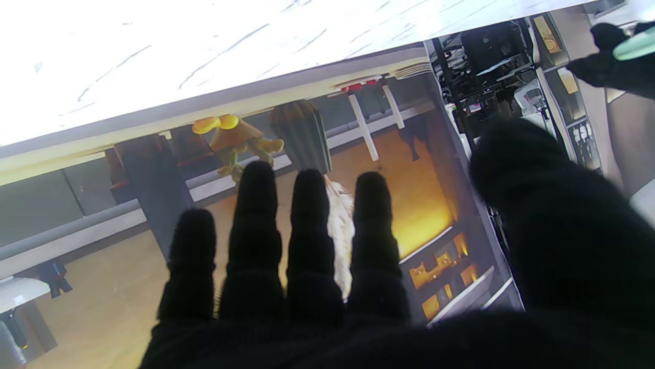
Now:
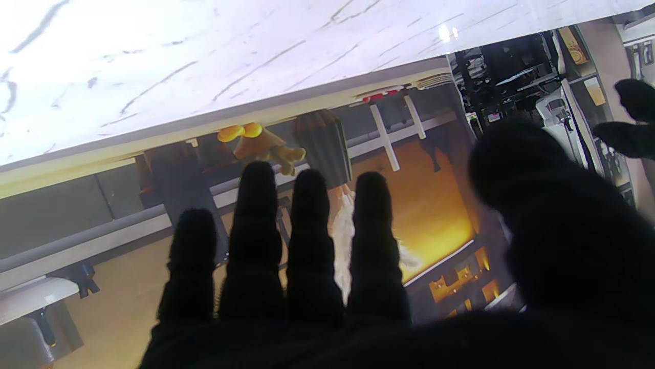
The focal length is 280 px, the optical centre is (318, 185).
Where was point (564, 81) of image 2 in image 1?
[538, 69]
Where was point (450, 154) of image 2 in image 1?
[429, 143]
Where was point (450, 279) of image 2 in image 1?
[430, 265]
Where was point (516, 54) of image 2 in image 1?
[495, 44]
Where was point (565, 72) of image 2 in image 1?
[539, 60]
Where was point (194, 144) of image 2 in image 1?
[168, 137]
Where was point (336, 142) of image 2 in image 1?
[315, 133]
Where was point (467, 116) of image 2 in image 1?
[449, 106]
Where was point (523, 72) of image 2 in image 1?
[502, 62]
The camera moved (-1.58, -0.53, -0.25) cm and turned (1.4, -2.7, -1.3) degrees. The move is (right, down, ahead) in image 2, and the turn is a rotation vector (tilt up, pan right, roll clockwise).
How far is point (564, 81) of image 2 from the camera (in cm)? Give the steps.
In image 1: (538, 69)
Lens distortion: small
Corrected for the turn = (538, 69) rotated by (-1.4, 2.7, 1.3) degrees = (560, 78)
Disparity in x = 560 - 564 = -4 px, too small to triangulate
Depth by eye ≈ 94.7 cm
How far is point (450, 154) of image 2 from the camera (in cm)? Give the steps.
In image 1: (429, 143)
Lens distortion: small
Corrected for the turn = (429, 143) rotated by (-1.4, 2.7, 1.3) degrees = (445, 152)
Disparity in x = 445 - 450 = -5 px, too small to triangulate
Depth by eye ≈ 84.0 cm
